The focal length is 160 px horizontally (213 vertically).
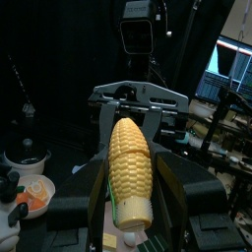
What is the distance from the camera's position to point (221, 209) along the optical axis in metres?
0.072

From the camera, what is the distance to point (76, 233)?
0.227 feet

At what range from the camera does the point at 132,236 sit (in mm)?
398
